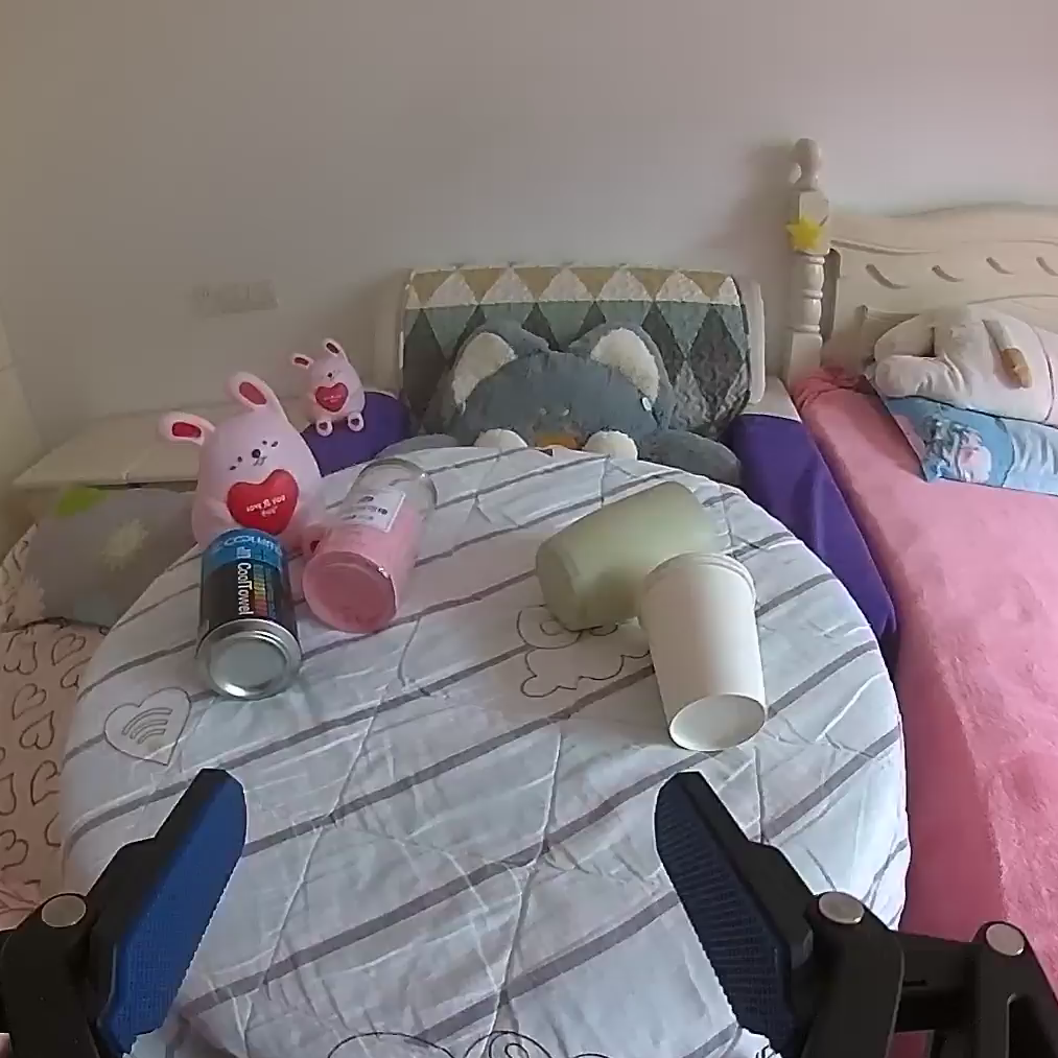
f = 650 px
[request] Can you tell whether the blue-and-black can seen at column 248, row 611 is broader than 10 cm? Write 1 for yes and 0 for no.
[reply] 0
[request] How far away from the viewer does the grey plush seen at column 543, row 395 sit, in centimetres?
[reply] 102.7 cm.
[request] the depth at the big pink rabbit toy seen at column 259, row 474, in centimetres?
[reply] 47.7 cm.
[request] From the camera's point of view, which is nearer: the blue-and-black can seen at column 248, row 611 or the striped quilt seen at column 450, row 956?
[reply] The striped quilt.
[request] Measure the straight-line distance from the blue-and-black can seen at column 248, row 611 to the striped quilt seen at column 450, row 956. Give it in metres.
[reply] 0.223 m.
